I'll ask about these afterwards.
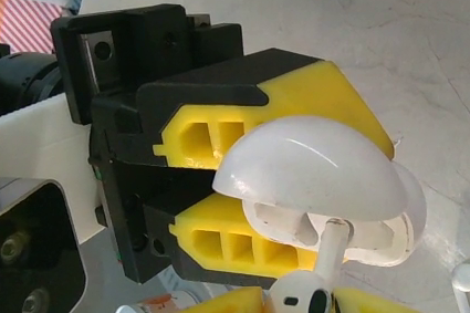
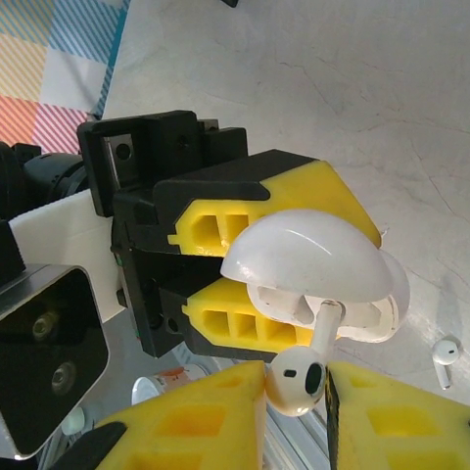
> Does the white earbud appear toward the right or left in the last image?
right
